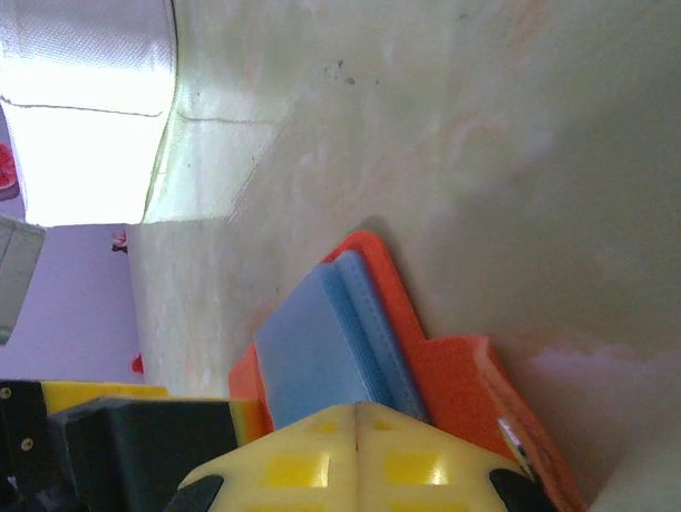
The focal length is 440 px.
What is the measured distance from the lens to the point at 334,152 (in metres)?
0.12

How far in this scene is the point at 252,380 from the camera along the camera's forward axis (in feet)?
0.55

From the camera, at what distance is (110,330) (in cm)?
59.0

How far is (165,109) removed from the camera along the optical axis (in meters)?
0.28

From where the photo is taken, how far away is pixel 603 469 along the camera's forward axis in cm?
6.2

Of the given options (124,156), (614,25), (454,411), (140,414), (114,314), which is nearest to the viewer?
(614,25)

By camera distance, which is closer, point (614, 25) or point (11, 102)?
point (614, 25)

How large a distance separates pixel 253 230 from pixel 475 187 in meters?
0.11

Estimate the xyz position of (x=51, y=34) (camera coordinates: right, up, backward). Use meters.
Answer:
(-0.147, 0.113, -0.222)

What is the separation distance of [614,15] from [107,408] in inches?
5.58

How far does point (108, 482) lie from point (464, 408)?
0.10 meters

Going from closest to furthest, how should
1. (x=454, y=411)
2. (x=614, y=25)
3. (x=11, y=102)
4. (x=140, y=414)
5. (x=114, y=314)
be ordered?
(x=614, y=25)
(x=454, y=411)
(x=140, y=414)
(x=11, y=102)
(x=114, y=314)

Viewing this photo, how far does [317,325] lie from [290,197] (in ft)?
0.16

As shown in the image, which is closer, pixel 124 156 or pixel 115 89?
pixel 115 89

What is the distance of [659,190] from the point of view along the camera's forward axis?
5.4cm

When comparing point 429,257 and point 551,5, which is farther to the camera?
point 429,257

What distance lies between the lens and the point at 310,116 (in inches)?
5.02

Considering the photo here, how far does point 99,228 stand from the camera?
0.62 metres

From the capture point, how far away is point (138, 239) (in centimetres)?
45.3

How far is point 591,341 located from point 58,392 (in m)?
0.23

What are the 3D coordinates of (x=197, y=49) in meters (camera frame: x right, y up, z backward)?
(-0.073, 0.105, -0.221)

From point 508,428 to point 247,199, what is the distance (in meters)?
0.13

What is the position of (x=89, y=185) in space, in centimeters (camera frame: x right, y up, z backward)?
(-19.2, 5.4, -33.4)
